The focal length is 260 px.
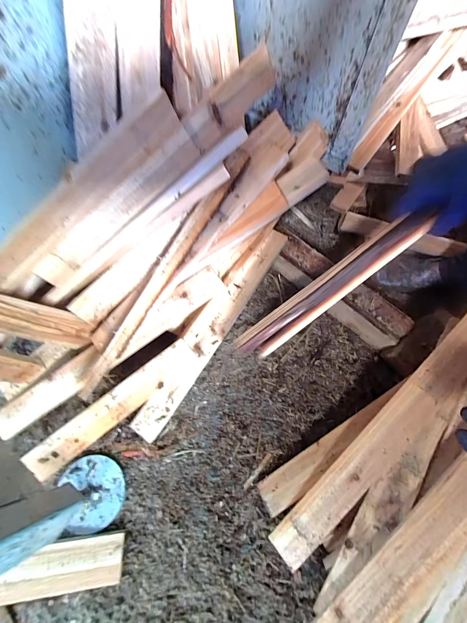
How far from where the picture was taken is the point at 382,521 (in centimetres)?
37.4

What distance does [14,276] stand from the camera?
0.38m

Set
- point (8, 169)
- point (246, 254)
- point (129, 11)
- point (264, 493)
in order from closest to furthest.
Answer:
1. point (129, 11)
2. point (8, 169)
3. point (264, 493)
4. point (246, 254)

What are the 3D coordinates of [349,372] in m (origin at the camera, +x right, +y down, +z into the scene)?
(0.238, 0.125, 0.532)

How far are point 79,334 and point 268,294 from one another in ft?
1.27

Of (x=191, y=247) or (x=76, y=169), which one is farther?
(x=191, y=247)

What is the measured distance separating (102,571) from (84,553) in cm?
3.8

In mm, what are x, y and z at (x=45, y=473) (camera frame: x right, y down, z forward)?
(-303, 261, 416)

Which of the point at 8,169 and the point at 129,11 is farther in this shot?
the point at 8,169

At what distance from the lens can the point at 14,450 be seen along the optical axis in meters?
0.46

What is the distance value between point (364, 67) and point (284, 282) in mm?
383

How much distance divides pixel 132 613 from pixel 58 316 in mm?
466

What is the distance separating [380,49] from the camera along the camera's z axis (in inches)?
15.00

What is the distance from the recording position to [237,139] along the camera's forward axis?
0.38 m

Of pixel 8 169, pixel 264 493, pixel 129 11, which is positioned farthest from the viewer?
pixel 264 493

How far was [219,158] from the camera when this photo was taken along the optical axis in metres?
0.39

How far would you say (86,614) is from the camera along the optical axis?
0.38m

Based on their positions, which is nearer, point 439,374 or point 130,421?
point 439,374

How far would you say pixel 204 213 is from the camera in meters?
0.43

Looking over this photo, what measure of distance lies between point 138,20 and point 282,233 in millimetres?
386

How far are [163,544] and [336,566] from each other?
268mm

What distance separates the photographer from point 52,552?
1.268 ft

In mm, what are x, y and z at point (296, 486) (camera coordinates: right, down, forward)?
(103, 288, 424)
